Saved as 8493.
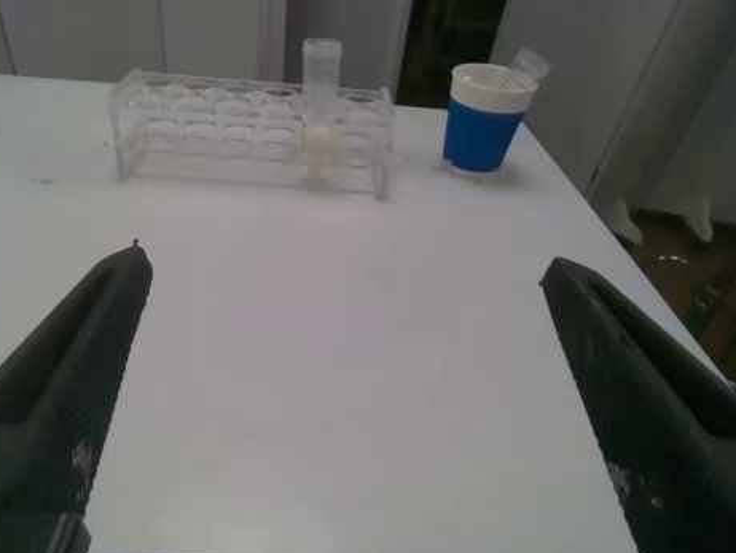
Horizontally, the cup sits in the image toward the right.
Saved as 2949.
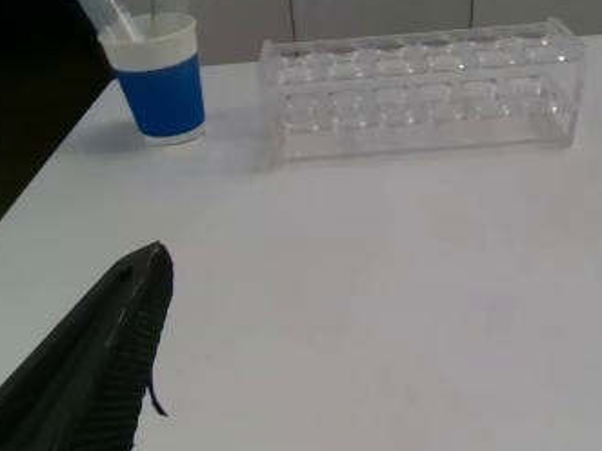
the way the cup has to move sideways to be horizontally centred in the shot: right.
